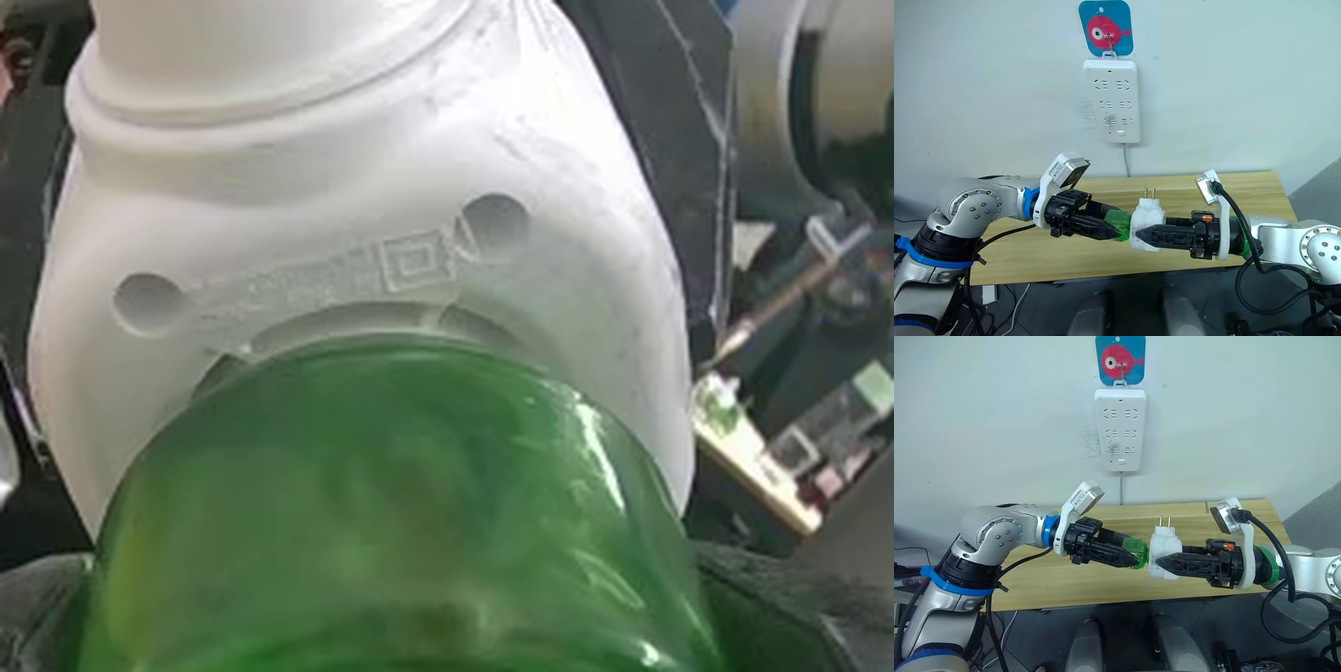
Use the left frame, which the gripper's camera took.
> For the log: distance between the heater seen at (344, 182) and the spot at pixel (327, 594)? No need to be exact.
Straight line: 35 millimetres.
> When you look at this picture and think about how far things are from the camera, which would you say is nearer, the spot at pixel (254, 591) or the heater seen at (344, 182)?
The spot at pixel (254, 591) is closer to the camera.
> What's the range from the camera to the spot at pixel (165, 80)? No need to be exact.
Estimated at 99 millimetres.
